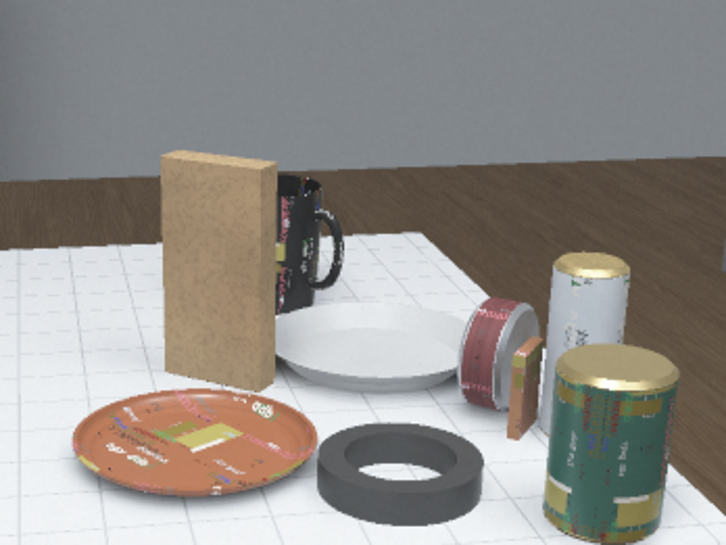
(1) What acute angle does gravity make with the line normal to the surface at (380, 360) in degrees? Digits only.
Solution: 0
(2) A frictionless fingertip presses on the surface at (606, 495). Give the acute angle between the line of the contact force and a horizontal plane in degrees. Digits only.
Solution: 0
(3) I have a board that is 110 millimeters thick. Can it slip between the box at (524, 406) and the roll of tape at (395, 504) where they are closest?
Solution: no
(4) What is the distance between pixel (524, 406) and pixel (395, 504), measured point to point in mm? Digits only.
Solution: 176
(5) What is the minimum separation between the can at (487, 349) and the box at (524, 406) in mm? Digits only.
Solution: 12
